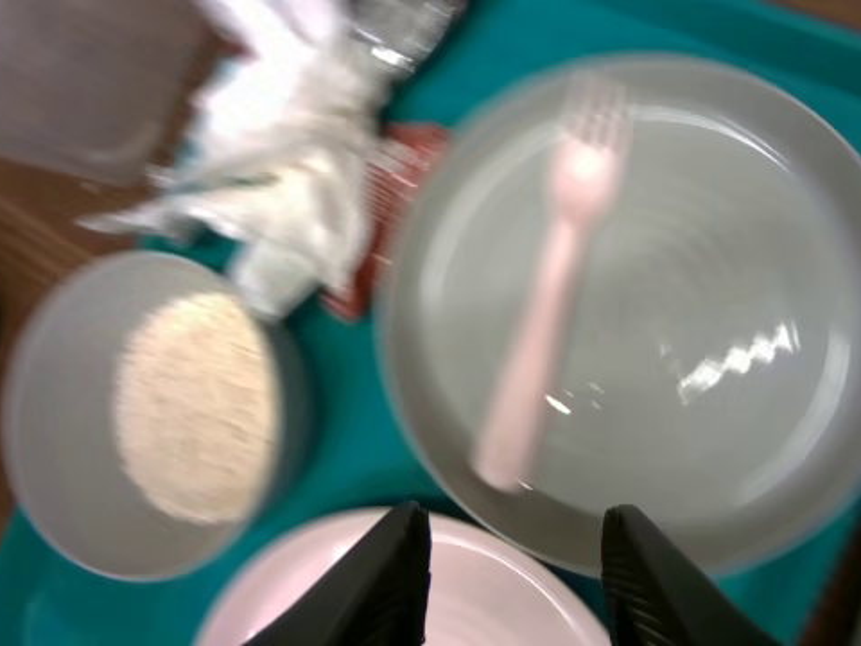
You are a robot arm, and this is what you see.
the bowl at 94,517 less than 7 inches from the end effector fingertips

Nope.

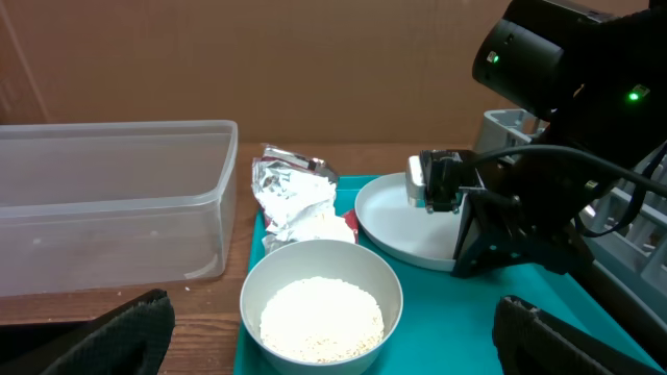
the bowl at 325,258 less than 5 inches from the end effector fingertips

Nope.

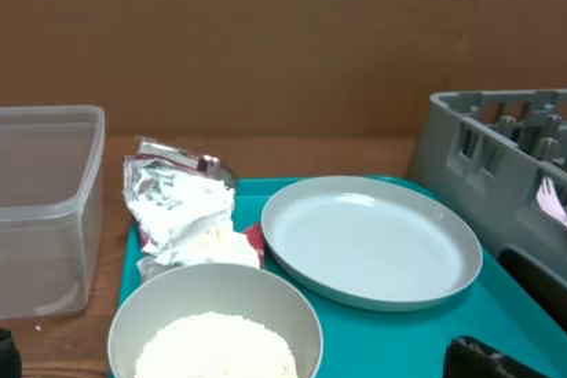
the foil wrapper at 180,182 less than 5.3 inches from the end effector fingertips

Nope.

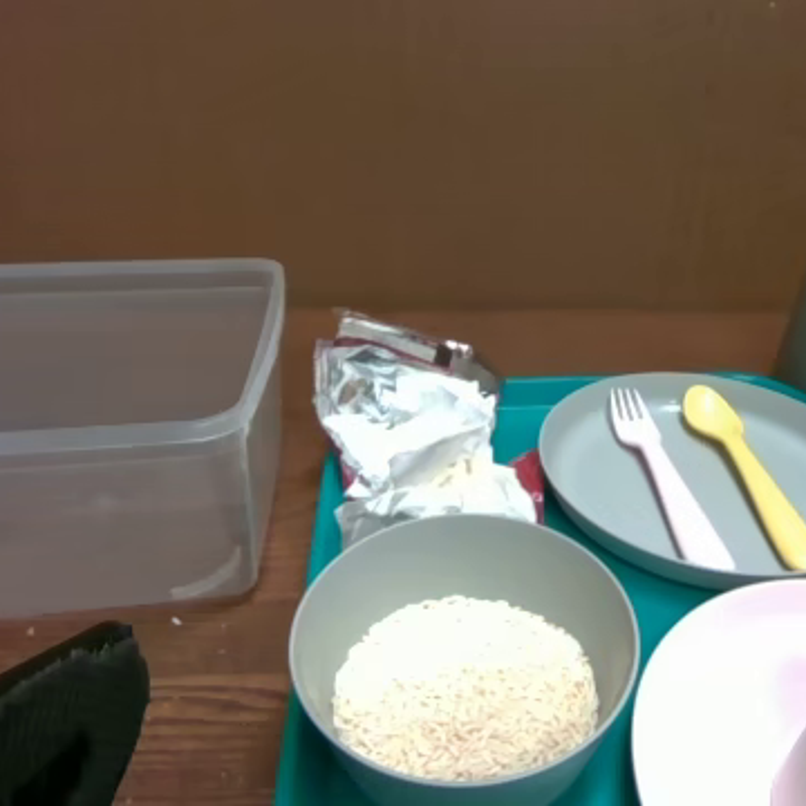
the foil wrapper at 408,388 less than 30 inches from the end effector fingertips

Yep.

